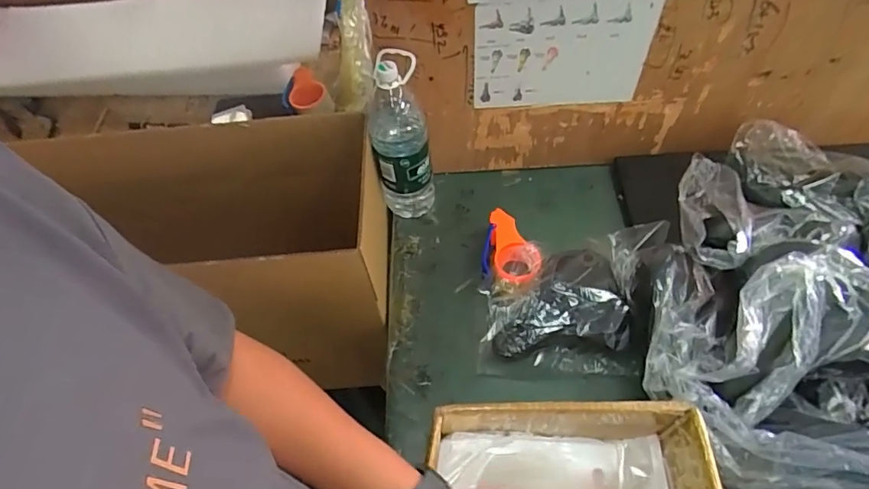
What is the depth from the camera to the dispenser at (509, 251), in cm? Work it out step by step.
Opposite edges: (502, 209), (502, 281)
True size across the line of sight ≈ 13.0 cm
Size in pixels = 281 − 209 = 72 px
Focal length ≈ 490 px
Distance from the camera = focal length × true size / size in pixels = 490 × 13.0 / 72 = 88.5 cm
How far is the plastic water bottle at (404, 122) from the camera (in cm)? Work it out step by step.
Opposite edges: (385, 48), (410, 218)
True size across the line of sight ≈ 31.0 cm
Size in pixels = √((410 − 385)² + (218 − 48)²) = 172 px
Distance from the camera = focal length × true size / size in pixels = 490 × 31.0 / 172 = 88.3 cm
